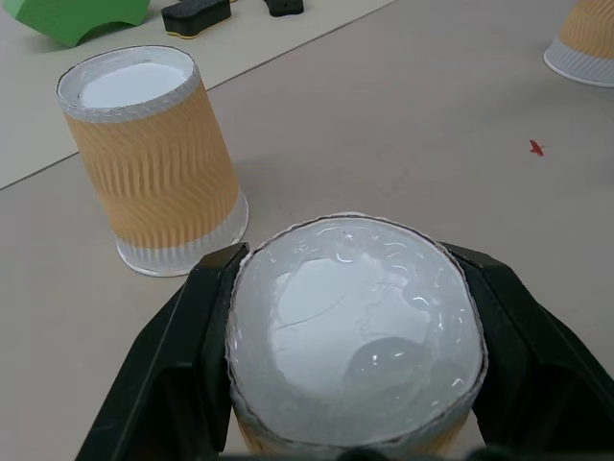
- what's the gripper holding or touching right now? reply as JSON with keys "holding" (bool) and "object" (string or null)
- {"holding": true, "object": "cup with a corrugated tan sleeve and a white end"}
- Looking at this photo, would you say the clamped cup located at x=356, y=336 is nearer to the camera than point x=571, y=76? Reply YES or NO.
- YES.
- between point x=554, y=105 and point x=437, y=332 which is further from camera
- Point x=554, y=105.
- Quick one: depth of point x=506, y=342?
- About 2.4 inches.
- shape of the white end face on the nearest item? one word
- Round
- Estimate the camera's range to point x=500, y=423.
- About 2.4 inches.
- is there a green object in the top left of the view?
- Yes, there is.
